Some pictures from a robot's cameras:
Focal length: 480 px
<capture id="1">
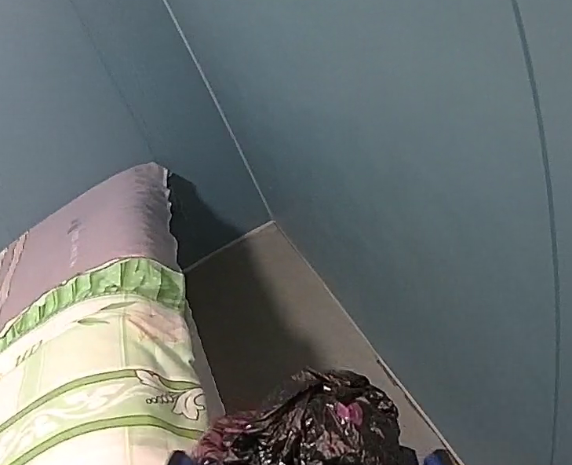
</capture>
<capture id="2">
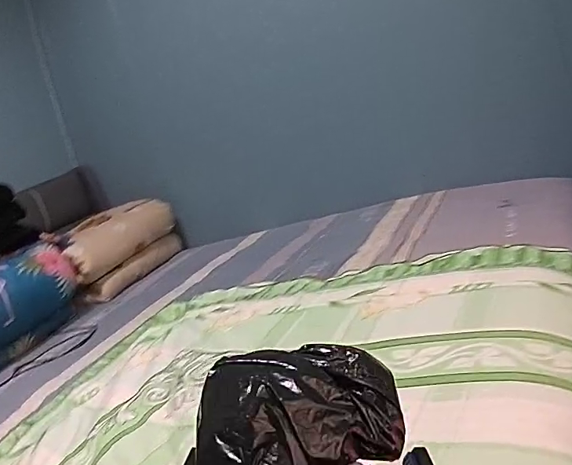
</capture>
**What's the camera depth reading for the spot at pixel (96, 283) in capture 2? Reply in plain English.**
188.1 centimeters from the camera.

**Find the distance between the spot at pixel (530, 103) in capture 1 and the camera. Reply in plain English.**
Close to 23.1 centimeters.

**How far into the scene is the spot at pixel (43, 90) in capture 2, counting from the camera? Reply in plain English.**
251.5 centimeters.

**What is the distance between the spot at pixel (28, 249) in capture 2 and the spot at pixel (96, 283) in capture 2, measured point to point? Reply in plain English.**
They're about 33.1 centimeters apart.

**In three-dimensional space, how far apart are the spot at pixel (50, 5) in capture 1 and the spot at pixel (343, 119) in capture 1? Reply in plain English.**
131.5 centimeters or so.

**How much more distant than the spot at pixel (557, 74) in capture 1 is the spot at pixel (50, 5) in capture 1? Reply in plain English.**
The gap is 113.4 centimeters.

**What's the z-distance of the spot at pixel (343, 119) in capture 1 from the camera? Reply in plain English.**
About 54.5 centimeters from the camera.

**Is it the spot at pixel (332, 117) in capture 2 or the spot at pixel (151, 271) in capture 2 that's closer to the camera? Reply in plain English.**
Should be the spot at pixel (332, 117) in capture 2.

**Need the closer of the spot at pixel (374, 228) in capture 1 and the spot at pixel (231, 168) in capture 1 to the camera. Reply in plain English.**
It looks like the spot at pixel (374, 228) in capture 1 is nearer.

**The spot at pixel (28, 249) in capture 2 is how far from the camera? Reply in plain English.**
About 167.5 centimeters.

